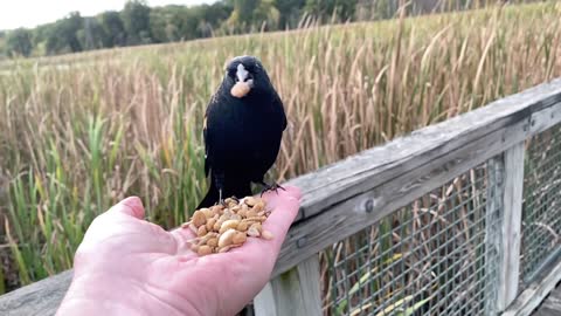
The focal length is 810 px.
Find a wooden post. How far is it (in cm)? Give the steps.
Location: (506, 221)
Edge pixels: (503, 310), (510, 148)
Apparent size = sqrt((510 - 503)^2 + (310 - 148)^2) = 162 px
Real size ≈ 75.0 cm
Depth = focal length * real size / apparent size = 810 * 75.0 / 162 = 375.0 cm
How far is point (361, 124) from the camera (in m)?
3.88
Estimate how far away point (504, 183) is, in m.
3.67
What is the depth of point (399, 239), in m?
3.91
